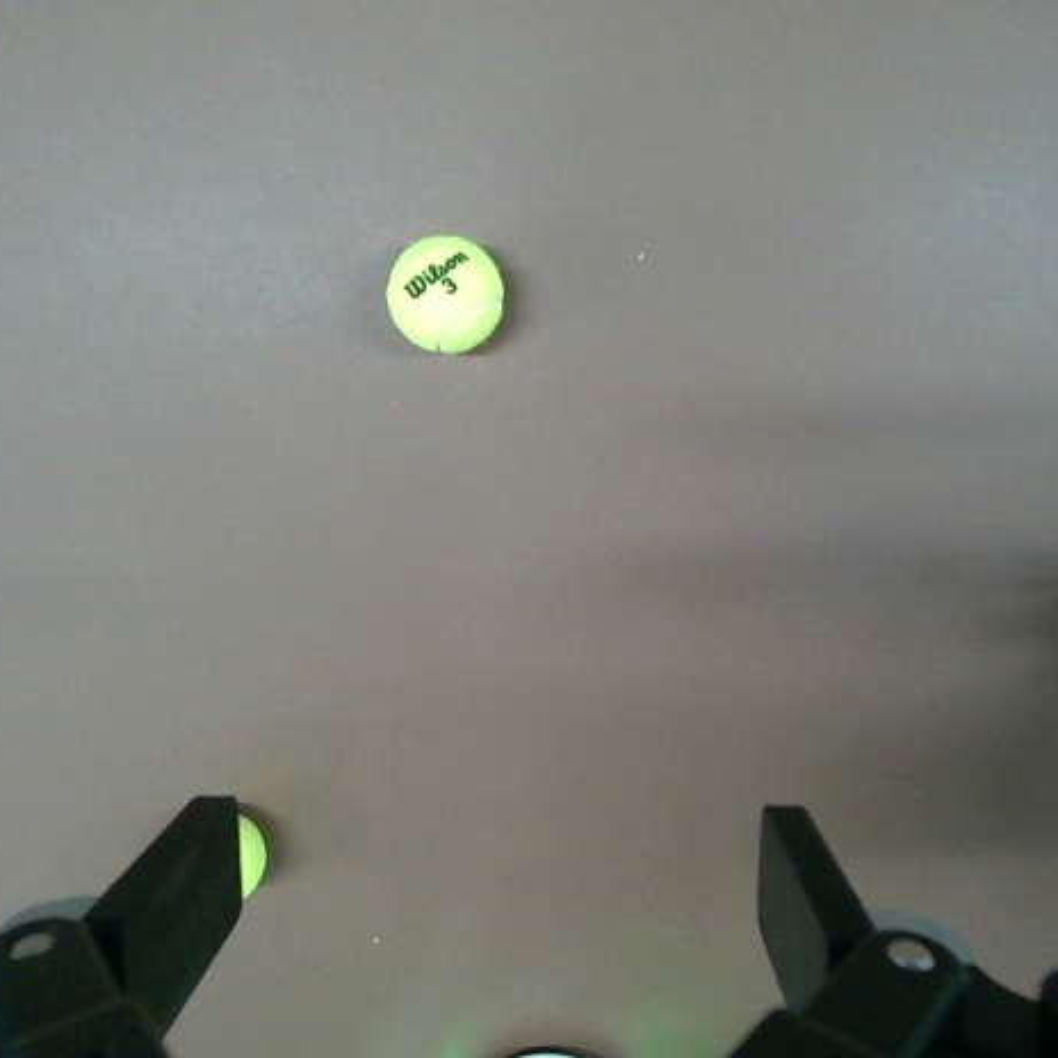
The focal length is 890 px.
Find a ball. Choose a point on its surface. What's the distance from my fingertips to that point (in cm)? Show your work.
Where the fingertips would meet: at (501, 854), depth ≈ 16.4 cm
Ball: at (445, 283), depth ≈ 49.9 cm
Forward = object depth − fingertip depth = 49.9 − 16.4 = 33.5 cm
Right of the fingertips ≈ -5.2 cm
Down from the fingertips ≈ -19.6 cm
Straight-line distance = √(forward² + right² + down²) = √(33.5² + (-5.2)² + (-19.6)²) = 39.2 cm
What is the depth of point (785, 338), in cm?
56.7
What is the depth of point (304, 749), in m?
0.628
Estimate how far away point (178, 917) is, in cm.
12.7
